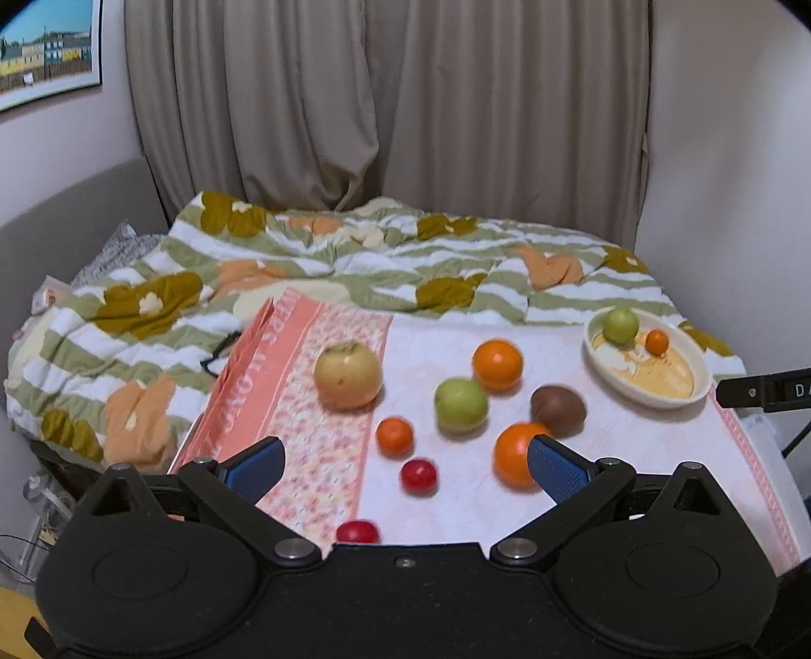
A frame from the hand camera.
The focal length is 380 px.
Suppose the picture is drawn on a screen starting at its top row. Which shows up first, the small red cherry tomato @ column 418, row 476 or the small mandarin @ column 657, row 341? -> the small mandarin
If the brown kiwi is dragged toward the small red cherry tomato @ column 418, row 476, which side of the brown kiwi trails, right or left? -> right
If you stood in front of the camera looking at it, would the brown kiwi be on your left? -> yes
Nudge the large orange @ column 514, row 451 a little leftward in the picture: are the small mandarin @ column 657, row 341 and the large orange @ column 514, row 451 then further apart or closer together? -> further apart
